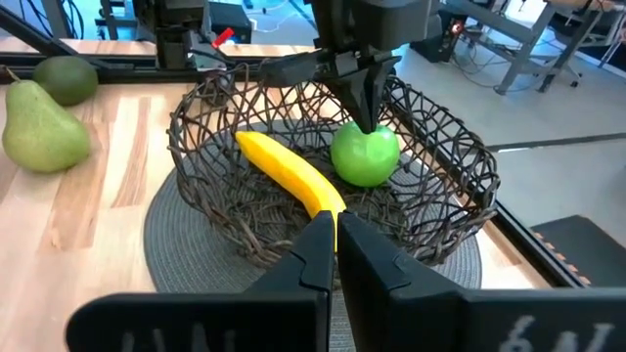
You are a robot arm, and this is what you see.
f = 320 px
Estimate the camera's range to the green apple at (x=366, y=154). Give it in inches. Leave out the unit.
14.0

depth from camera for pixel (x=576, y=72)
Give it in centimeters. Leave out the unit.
330.3

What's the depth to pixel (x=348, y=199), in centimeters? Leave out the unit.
38.4

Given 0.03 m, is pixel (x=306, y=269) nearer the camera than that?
No.

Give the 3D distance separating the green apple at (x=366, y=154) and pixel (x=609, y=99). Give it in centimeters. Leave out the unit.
400.5

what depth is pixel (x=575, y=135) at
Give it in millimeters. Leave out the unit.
2391

